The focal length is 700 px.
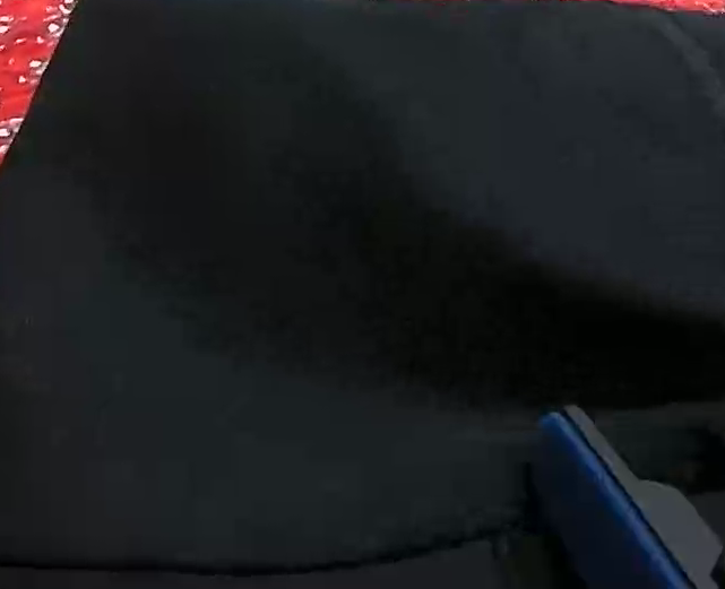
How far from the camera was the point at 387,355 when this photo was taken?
0.480 feet

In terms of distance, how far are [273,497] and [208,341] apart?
36mm

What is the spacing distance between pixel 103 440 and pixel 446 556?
67mm

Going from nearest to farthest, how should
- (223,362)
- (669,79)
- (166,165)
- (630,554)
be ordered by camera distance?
(630,554) < (223,362) < (166,165) < (669,79)

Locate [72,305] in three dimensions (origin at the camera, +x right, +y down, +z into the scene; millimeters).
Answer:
(-62, 3, 140)

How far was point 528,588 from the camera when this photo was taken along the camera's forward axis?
4.56 inches

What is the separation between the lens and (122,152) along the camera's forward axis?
16.2 cm

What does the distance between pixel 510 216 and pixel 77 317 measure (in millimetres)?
100

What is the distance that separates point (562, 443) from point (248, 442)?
0.192ft

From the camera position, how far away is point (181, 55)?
0.176m

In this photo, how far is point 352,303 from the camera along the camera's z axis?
14.9 cm

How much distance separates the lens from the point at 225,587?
0.367 feet

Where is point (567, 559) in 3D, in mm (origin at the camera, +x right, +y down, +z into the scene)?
(39, 49, 119)

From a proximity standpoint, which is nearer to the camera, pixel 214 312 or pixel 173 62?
pixel 214 312

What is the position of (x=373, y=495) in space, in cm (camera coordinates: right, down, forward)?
(0.3, 3.8, 12.8)

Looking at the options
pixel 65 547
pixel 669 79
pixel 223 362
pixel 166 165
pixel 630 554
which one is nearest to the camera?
pixel 630 554

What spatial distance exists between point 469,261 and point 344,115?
0.159 ft

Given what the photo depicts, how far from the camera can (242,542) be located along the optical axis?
11.8 centimetres

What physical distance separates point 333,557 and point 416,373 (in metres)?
0.044

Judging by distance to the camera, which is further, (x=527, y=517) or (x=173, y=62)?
(x=173, y=62)

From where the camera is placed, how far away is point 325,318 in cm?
14.8

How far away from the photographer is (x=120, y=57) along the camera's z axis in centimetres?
17.6

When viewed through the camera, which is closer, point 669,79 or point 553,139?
point 553,139
